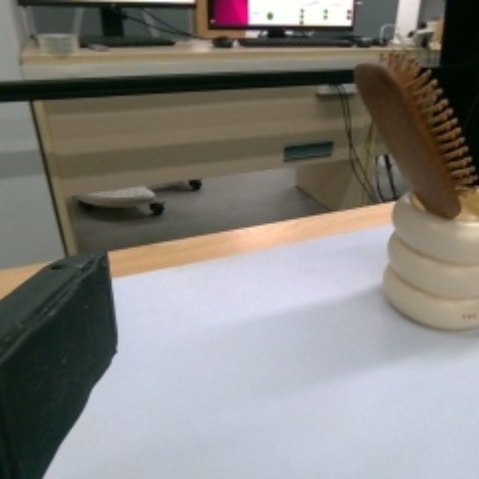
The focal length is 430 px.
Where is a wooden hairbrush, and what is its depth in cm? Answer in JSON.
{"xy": [400, 92], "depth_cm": 27.0}
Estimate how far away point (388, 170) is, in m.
1.922
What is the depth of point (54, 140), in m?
1.306
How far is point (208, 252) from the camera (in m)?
0.516
